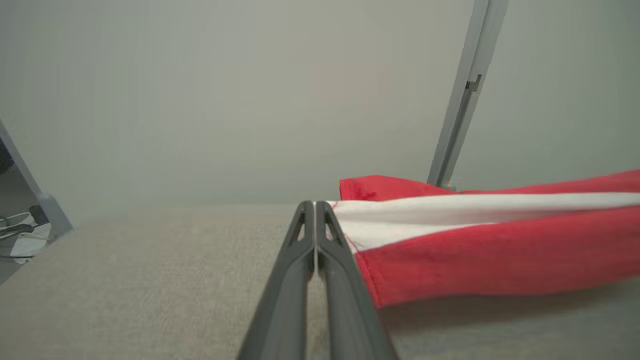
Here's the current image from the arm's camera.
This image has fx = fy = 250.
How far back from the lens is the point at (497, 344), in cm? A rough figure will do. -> 17 centimeters
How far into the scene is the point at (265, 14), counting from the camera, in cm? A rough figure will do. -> 39 centimeters
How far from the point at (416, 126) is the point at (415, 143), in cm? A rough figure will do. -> 4 centimeters
